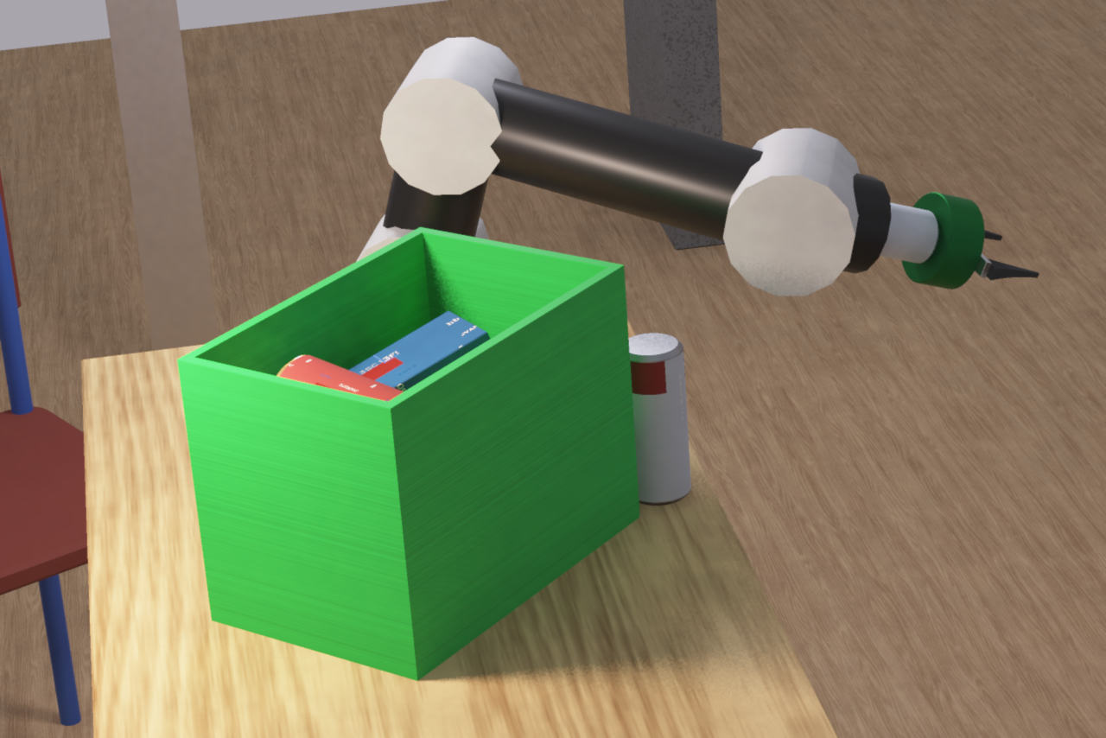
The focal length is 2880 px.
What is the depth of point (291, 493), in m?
2.120
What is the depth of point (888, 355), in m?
4.819
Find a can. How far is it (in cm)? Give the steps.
Pixel: (660, 418)
Endpoints: (655, 334), (666, 504)
Size in the image = sqrt((666 - 655)**2 + (504 - 334)**2) = 170 px
Physical size ~ 14.0 cm
Depth = focal length * physical size / size in the image = 2880 * 14.0 / 170 = 237.2 cm
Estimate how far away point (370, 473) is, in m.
2.065
